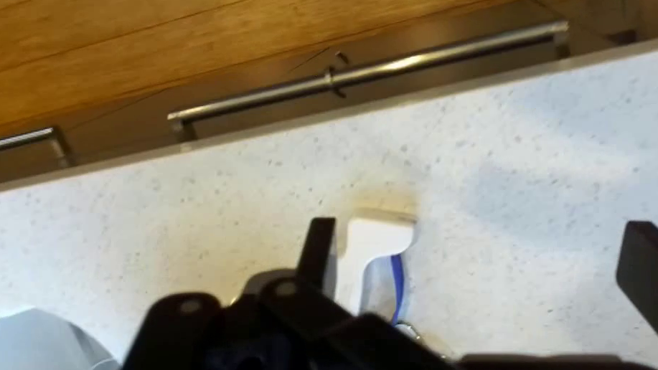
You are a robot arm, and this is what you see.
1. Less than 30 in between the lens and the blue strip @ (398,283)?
Yes.
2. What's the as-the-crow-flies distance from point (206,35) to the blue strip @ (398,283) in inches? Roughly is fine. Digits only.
43
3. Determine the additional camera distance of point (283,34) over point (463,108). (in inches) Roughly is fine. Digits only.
37
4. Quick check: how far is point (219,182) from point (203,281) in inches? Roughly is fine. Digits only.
4
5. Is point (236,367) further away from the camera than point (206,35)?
No.
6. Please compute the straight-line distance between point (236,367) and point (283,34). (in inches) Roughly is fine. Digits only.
49
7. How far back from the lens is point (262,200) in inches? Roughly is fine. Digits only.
15
